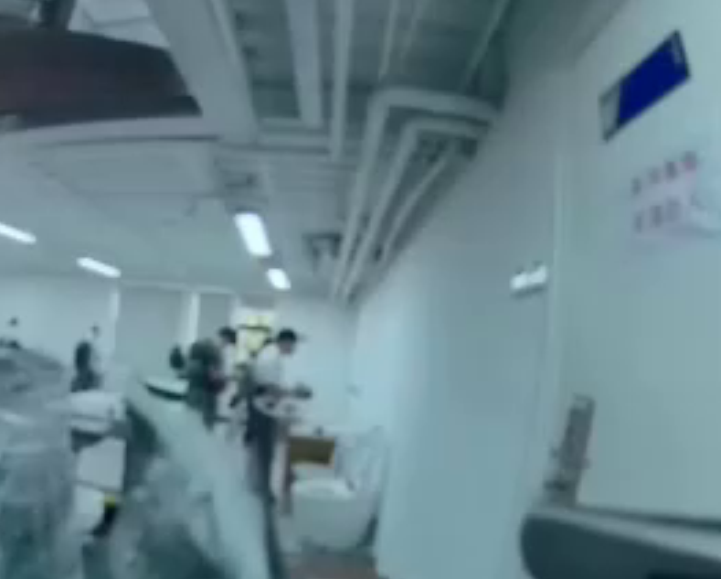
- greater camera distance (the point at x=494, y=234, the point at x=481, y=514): The point at x=494, y=234
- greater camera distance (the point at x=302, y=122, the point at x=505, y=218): The point at x=302, y=122
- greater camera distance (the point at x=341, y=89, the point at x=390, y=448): The point at x=390, y=448
